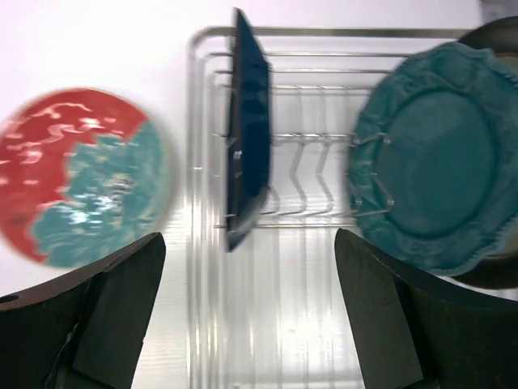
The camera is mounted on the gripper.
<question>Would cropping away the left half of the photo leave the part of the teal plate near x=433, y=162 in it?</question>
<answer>yes</answer>
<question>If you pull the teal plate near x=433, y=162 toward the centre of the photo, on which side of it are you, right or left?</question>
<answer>left</answer>
